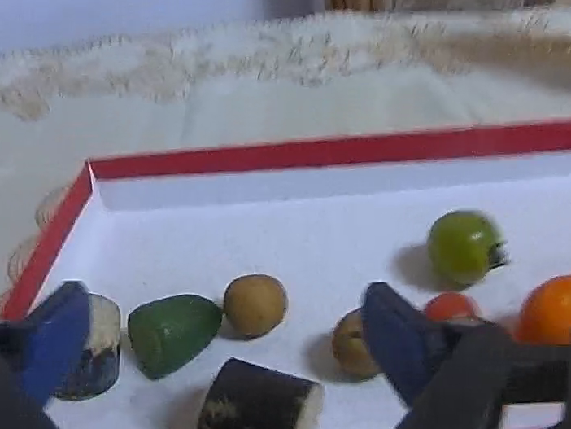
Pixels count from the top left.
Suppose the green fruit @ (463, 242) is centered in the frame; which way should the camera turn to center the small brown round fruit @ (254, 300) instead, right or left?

left

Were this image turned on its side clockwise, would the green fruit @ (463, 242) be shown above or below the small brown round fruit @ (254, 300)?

below

